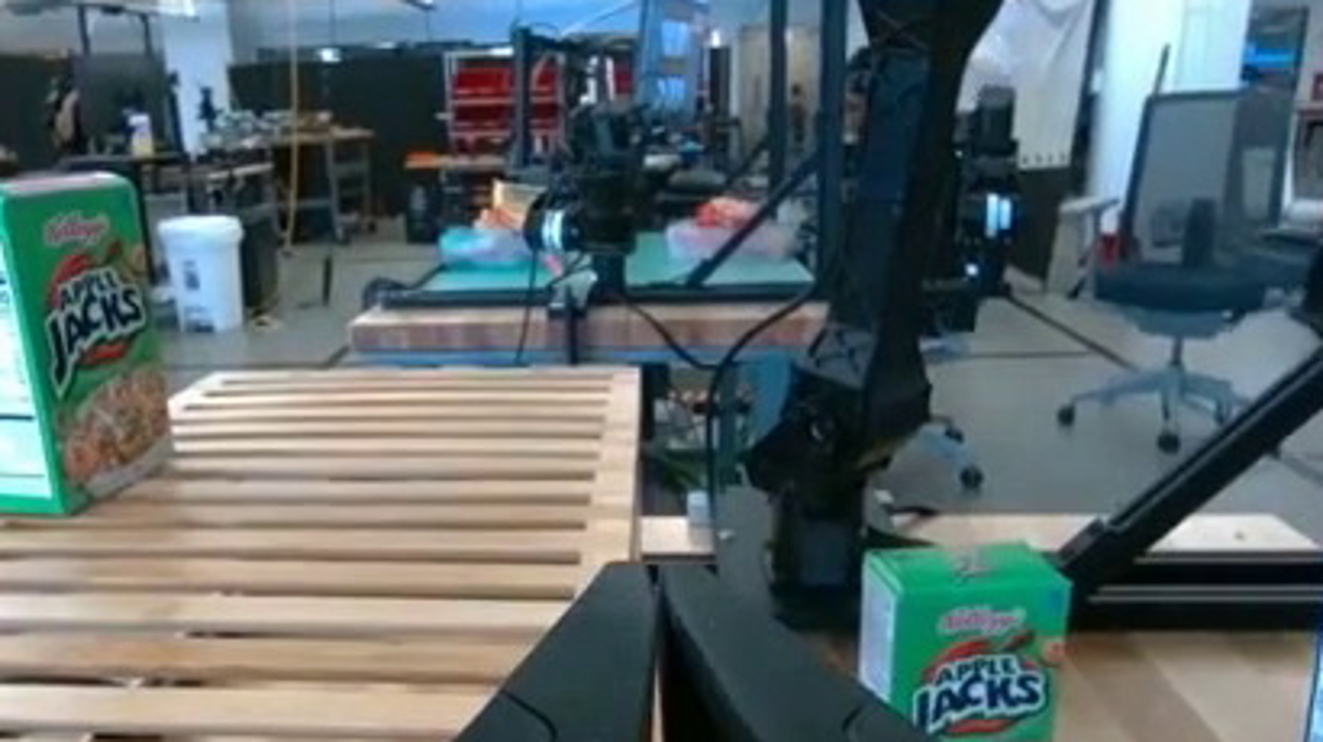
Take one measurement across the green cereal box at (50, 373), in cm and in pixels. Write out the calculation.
Real span ≈ 12.4 cm
Edges: (21, 177), (72, 512)
Span in the image = √((72 - 21)² + (512 - 177)²) = 339 px
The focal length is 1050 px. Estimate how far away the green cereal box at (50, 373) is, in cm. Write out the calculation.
Depth = focal length × real span / span in the image = 1050 × 12.4 / 339 = 38.4 cm
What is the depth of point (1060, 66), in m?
5.04
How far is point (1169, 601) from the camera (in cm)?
62.5
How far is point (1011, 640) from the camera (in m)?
0.43
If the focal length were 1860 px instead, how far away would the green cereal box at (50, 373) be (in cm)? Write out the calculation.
Depth = focal length × real span / span in the image = 1860 × 12.4 / 339 = 68.0 cm
